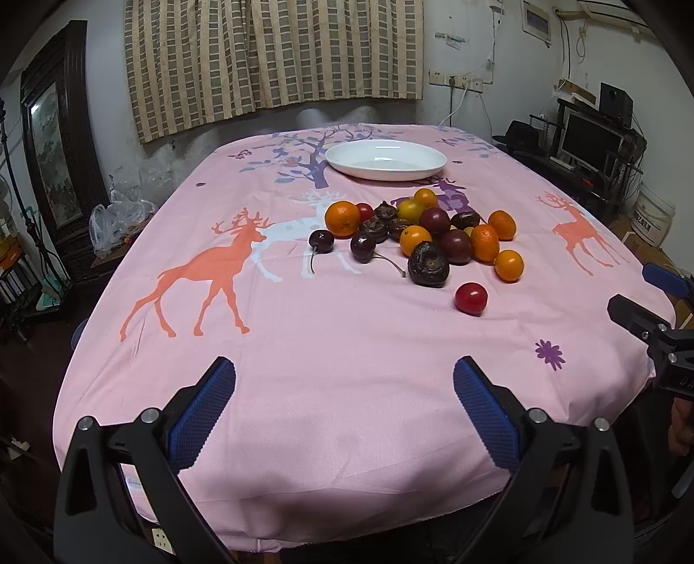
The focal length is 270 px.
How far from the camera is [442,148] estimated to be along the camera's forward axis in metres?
0.65

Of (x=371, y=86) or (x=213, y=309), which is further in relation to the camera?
(x=371, y=86)

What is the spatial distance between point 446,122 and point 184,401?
157.5 cm

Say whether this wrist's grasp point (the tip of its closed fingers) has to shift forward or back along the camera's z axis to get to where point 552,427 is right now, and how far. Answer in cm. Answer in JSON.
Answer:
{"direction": "back", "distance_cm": 7.9}

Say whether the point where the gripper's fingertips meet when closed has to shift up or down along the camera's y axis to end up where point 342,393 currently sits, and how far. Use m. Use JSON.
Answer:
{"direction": "down", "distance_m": 0.043}

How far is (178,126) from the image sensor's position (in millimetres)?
925

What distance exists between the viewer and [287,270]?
29.3 cm

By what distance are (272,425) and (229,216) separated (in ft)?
1.11

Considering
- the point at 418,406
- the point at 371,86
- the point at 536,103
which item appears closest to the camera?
the point at 418,406

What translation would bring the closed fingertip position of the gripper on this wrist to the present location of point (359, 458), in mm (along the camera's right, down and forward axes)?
(10, 73, 10)

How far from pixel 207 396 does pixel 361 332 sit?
0.525ft

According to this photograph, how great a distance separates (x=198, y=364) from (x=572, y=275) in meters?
0.45

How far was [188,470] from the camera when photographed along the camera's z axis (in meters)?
0.13

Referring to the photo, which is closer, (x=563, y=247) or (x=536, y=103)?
(x=563, y=247)

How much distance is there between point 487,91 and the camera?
41.64 inches

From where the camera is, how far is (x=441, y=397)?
16.9 centimetres

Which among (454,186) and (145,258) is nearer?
(145,258)

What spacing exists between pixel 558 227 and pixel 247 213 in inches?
20.77

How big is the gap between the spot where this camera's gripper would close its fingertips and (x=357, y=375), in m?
0.07

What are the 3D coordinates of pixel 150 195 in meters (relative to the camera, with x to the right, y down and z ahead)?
(-0.949, -0.444, 1.003)

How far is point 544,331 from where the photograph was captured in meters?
0.20

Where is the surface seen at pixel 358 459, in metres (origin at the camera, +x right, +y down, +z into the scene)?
(0.009, 0.108, 0.141)

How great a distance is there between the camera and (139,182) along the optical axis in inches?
37.47

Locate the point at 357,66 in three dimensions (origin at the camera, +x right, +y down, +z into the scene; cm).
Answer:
(6.2, -102.5, 93.8)

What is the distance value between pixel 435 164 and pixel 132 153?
152.0 centimetres

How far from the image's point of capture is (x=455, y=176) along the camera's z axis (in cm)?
49.0

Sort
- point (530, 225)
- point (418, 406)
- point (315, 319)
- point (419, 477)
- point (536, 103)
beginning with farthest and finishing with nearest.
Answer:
point (536, 103)
point (530, 225)
point (315, 319)
point (418, 406)
point (419, 477)
